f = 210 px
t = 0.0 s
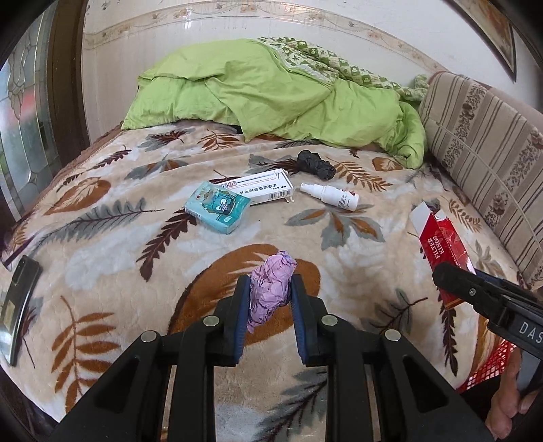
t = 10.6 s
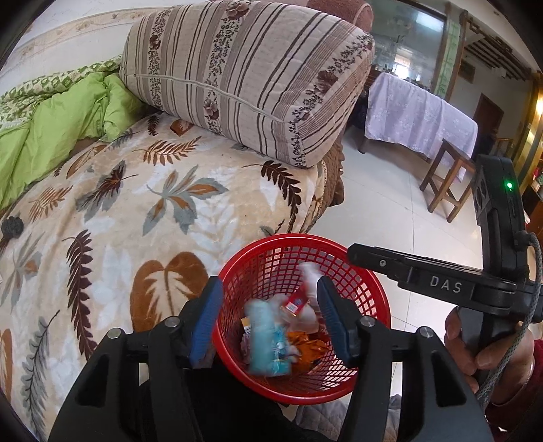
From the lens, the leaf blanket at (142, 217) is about 27.2 centimeters away.
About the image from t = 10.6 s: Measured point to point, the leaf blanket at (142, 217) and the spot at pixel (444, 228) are 157.6 centimeters apart.
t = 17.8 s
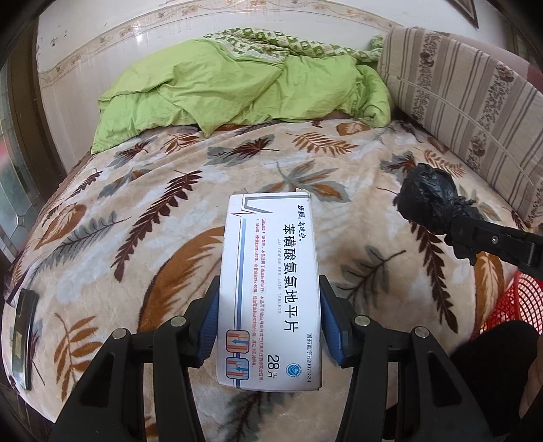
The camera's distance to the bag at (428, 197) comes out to 10.9 centimeters.
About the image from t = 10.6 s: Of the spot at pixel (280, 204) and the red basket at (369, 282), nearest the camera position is the red basket at (369, 282).
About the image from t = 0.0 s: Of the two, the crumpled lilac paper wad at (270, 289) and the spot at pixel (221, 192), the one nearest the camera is the crumpled lilac paper wad at (270, 289).
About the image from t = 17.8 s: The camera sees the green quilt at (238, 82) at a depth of 49.2 centimeters.
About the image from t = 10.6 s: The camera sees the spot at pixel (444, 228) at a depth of 105.2 centimeters.
